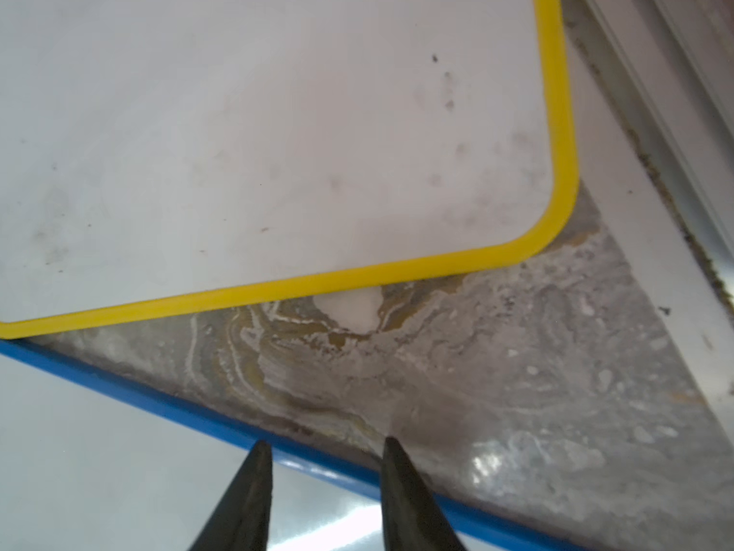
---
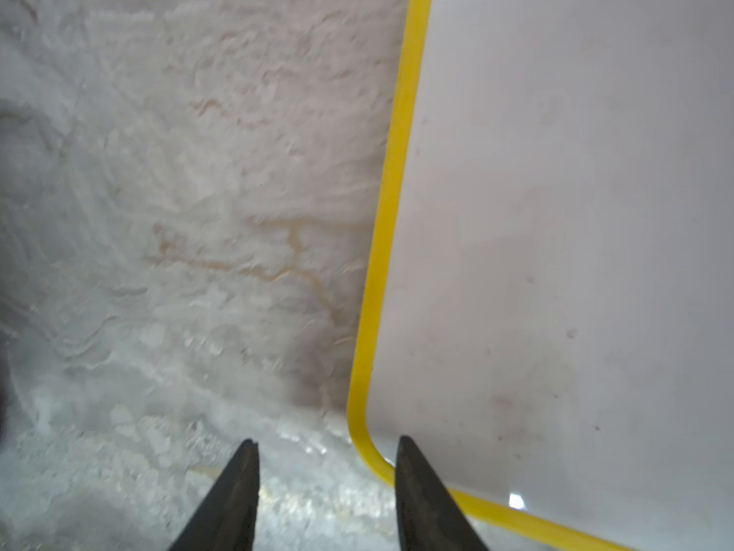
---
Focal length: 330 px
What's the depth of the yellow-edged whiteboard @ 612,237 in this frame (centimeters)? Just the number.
9.0
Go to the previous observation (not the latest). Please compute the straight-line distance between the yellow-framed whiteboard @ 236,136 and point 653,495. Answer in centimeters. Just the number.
15.4
